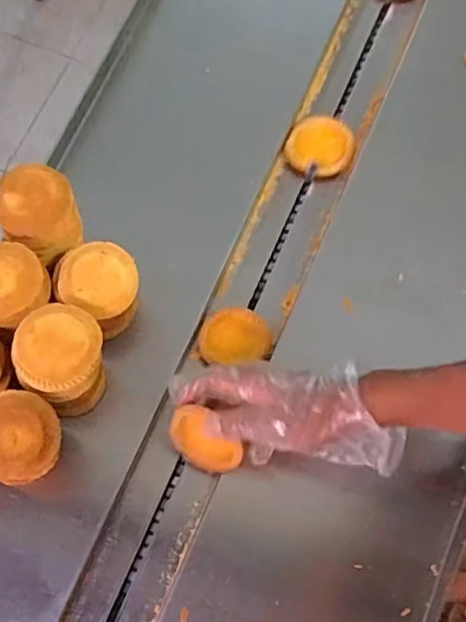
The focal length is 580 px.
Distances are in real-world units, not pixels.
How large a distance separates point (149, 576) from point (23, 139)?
1388mm

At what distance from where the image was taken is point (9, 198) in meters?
0.51

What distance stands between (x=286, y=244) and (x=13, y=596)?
0.45 metres

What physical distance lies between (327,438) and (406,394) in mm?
65

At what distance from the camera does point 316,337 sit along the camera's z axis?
23.83 inches

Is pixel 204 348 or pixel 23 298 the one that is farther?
pixel 204 348

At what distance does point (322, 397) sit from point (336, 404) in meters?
0.01

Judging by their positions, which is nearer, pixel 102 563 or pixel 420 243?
pixel 102 563

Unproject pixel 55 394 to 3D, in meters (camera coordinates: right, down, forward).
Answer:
(-0.146, 0.068, 0.457)

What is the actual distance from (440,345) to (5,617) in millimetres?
480

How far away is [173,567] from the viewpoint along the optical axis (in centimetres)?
49.7

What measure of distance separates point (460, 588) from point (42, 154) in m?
1.51

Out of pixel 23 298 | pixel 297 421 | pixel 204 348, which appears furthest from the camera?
pixel 204 348

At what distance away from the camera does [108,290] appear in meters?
0.52

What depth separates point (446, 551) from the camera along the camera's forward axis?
19.73 inches

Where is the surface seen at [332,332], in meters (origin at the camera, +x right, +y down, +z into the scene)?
(0.097, 0.027, 0.605)

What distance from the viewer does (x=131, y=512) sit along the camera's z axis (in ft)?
1.72

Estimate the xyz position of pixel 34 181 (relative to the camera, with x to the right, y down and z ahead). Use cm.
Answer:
(-17.6, -11.0, 51.9)

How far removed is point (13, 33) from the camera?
5.599ft

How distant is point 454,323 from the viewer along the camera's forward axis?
1.973ft

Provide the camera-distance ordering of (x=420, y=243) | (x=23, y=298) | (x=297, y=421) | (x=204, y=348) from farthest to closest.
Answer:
(x=420, y=243) → (x=204, y=348) → (x=23, y=298) → (x=297, y=421)

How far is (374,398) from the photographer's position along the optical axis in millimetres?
444
